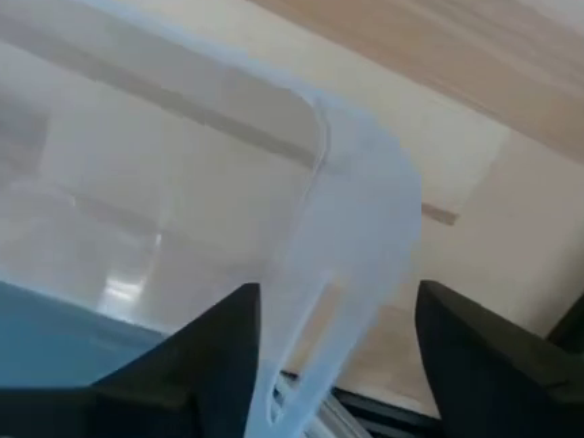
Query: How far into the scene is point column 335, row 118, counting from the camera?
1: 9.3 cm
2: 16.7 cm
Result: 2: 16.7 cm
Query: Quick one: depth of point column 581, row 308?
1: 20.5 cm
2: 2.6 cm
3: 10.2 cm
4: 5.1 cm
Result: 1: 20.5 cm
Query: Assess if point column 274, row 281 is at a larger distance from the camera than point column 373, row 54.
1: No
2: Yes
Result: 2: Yes
